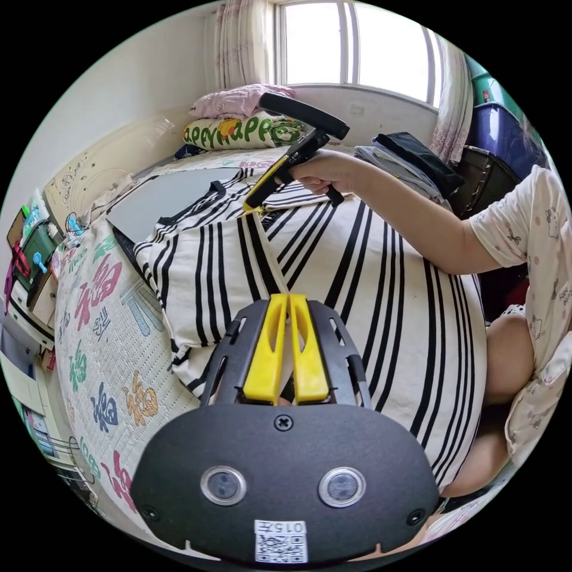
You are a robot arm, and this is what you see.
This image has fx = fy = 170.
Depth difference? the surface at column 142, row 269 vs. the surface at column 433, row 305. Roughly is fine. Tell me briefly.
The gap is 5 cm.
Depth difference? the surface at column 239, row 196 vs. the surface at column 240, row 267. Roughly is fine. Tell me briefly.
The gap is 12 cm.
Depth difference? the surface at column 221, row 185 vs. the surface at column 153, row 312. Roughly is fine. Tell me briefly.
The gap is 20 cm.
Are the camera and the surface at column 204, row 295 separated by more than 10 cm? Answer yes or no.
yes
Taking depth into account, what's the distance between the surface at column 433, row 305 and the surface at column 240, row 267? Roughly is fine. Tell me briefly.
roughly 30 cm
